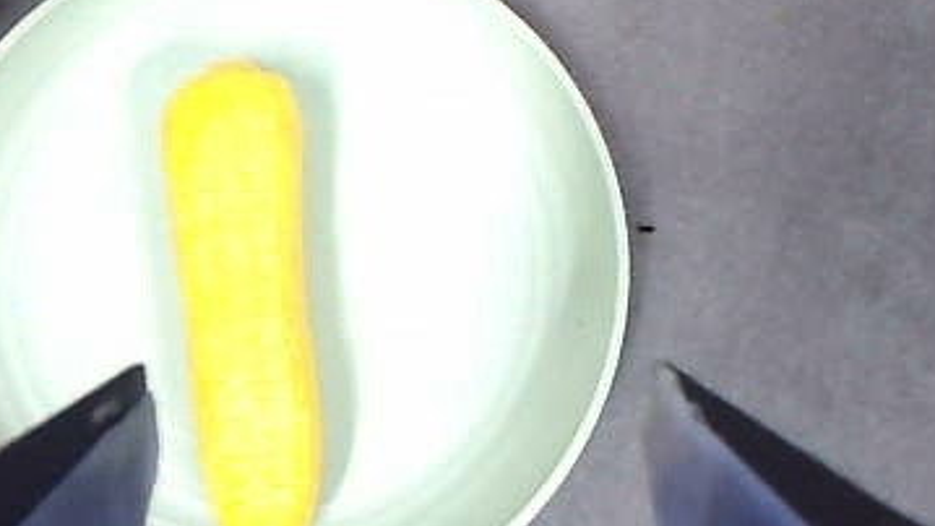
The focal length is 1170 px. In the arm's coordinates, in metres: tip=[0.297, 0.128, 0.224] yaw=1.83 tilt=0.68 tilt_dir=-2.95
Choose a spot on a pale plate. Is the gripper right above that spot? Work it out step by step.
Pale plate: at (464, 209)
Going straight down, the gripper lands at: (357, 485)
Error right in the image: about 0.030 m
Error up in the image: about 0.081 m
Image right, in the arm's axes = (cos(yaw), sin(yaw)) = (cos(1.83), sin(1.83)) = (-0.256, 0.967)
Image up, in the arm's axes = (-sin(yaw), cos(yaw)) = (-0.967, -0.256)
Move = error right * image right + error up * image up = 0.030 * (-0.256, 0.967) + 0.081 * (-0.967, -0.256) = (-0.086, 0.008) m
New position = tip + move = (0.297, 0.128) + (-0.086, 0.008) = (0.211, 0.136) m
Distance to move = sqrt((-0.086)^2 + 0.008^2) = 0.086 m
Lined up (within 0.02 m)? 0.086 >= 0.02, so no
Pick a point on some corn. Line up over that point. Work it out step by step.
Corn: at (233, 121)
Going straight down, the gripper lands at: (357, 485)
Error right in the image: about -0.038 m
Error up in the image: about 0.095 m
Image right, in the arm's axes = (cos(yaw), sin(yaw)) = (cos(1.83), sin(1.83)) = (-0.256, 0.967)
Image up, in the arm's axes = (-sin(yaw), cos(yaw)) = (-0.967, -0.256)
Move = error right * image right + error up * image up = -0.038 * (-0.256, 0.967) + 0.095 * (-0.967, -0.256) = (-0.082, -0.061) m
New position = tip + move = (0.297, 0.128) + (-0.082, -0.061) = (0.215, 0.067) m
Distance to move = sqrt((-0.082)^2 + (-0.061)^2) = 0.102 m
Lined up already (within 0.02 m)? 0.102 >= 0.02, so no
